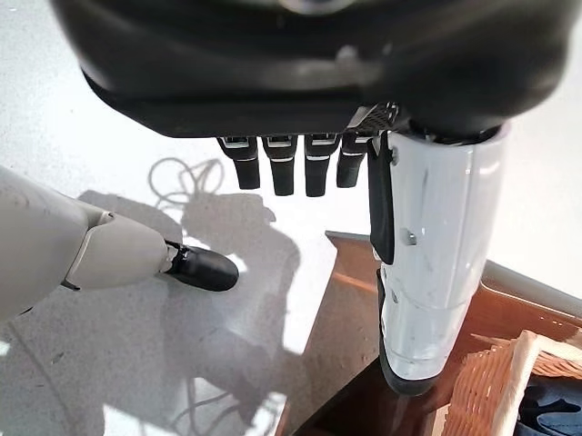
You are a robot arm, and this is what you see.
please estimate depth for point x=135, y=183
Measure in cm. Number only. -> 43.1
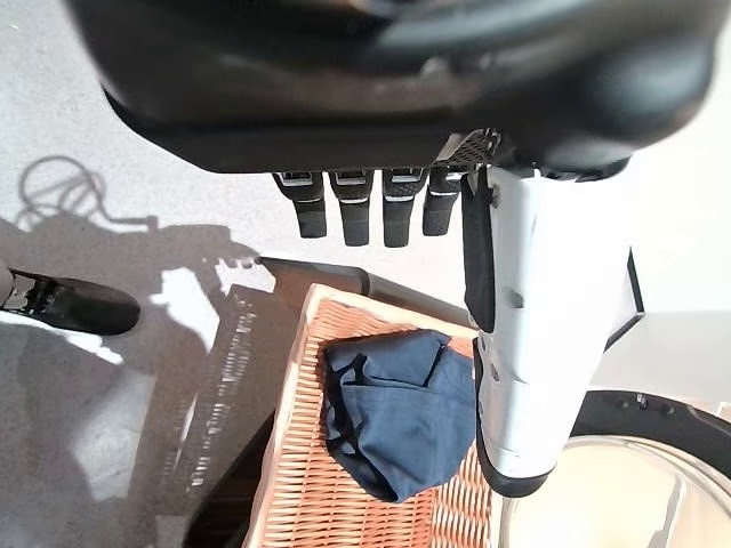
please estimate depth for point x=63, y=413
Measure in cm. Number only. -> 39.4
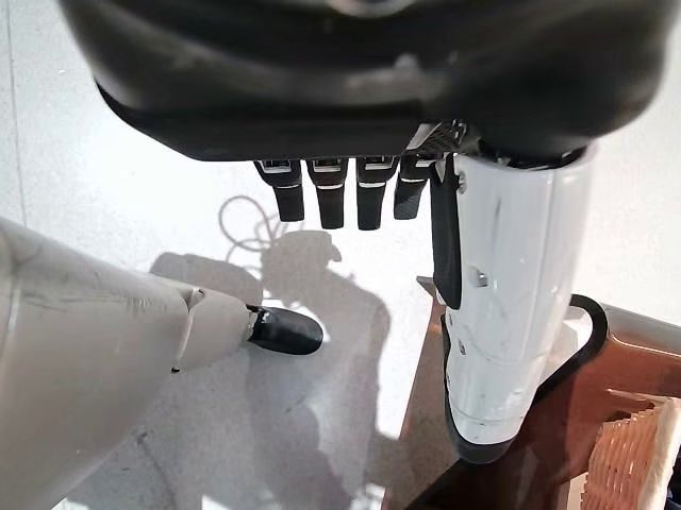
please estimate depth for point x=616, y=403
Measure in cm. Number only. -> 22.6
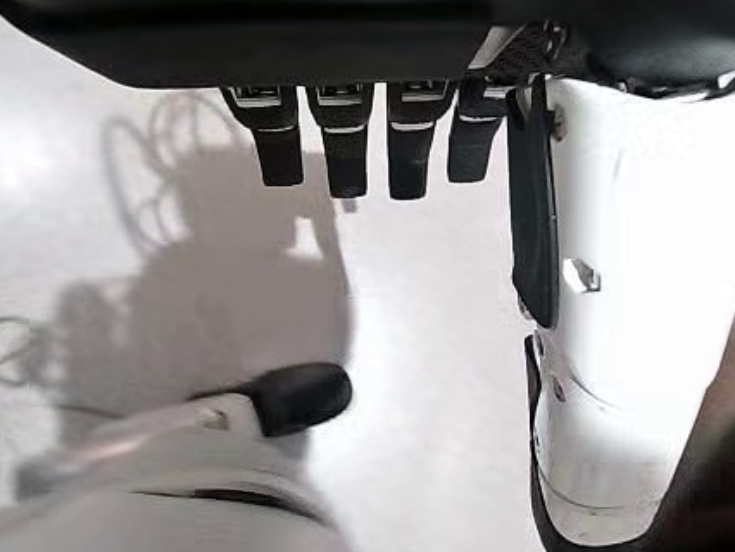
please estimate depth for point x=118, y=363
Measure in cm. Number only. -> 47.3
